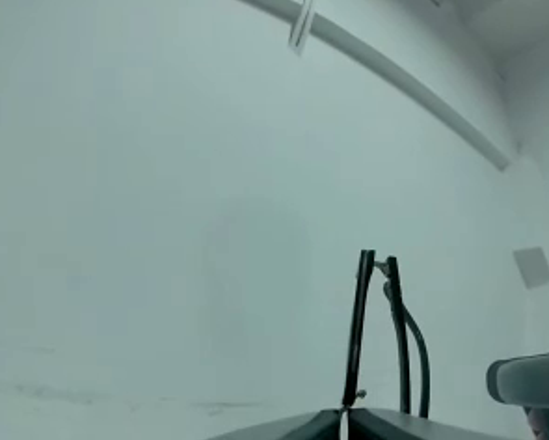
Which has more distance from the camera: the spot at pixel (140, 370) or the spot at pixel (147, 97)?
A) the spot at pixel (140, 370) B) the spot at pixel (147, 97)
B)
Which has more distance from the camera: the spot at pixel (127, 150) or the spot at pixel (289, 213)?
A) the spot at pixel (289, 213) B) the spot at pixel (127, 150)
A)
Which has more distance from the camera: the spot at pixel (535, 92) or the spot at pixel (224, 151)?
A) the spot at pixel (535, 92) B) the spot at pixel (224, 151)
A)
